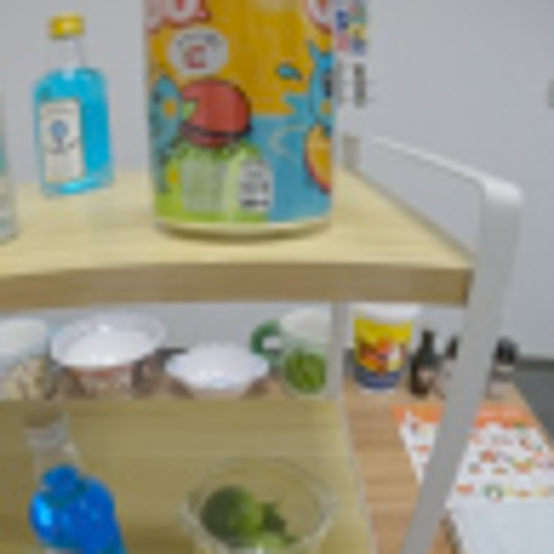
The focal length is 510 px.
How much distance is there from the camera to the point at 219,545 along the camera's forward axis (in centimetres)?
16.6

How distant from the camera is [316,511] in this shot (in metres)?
0.183

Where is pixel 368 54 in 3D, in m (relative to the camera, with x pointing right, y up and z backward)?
(0.362, 0.894, -1.788)

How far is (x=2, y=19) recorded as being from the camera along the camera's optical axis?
5.320 ft

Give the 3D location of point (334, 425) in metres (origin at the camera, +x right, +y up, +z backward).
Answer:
(0.041, -0.102, -0.335)

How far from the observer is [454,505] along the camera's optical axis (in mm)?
463

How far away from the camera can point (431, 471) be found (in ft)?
0.480

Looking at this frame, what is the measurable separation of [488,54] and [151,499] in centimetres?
213.0

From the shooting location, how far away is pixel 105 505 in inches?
7.43

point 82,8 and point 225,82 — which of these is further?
point 82,8

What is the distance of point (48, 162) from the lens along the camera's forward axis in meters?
0.223

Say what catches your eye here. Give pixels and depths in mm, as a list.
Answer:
- printed sheet (499,454): 548 mm
- two-tier wooden shelf (105,265): 121 mm
- round blue bottle (77,522): 176 mm
- orange-yellow can (242,82): 120 mm

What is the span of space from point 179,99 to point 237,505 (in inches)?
5.98

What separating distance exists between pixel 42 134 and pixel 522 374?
247.3 cm

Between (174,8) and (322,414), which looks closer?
(174,8)

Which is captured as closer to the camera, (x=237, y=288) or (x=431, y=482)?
(x=237, y=288)

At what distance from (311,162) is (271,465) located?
0.136m

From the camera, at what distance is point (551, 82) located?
183.3 cm
